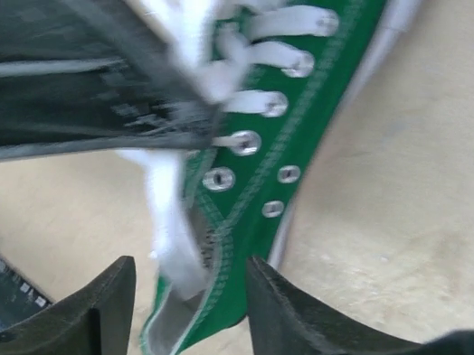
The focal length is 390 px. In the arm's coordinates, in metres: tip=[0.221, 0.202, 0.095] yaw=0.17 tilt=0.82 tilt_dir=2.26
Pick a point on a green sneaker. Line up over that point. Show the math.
Green sneaker: pixel (302, 49)
Where the gripper would land: (189, 263)
Gap right in the picture: about 0.031 m
Gap up in the picture: about 0.080 m
Picture right, in the arm's axes = (cos(yaw), sin(yaw)) = (cos(0.17), sin(0.17)) = (0.986, 0.169)
Picture up, in the arm's axes = (-sin(yaw), cos(yaw)) = (-0.169, 0.986)
Move = gap right * picture right + gap up * picture up = 0.031 * (0.986, 0.169) + 0.080 * (-0.169, 0.986) = (0.017, 0.084) m
Goal = tip + move = (0.221, 0.202) + (0.017, 0.084) = (0.238, 0.286) m
Length of the move = sqrt(0.017^2 + 0.084^2) = 0.086 m
Lined up before the move (within 0.02 m)? 0.086 >= 0.02, so no
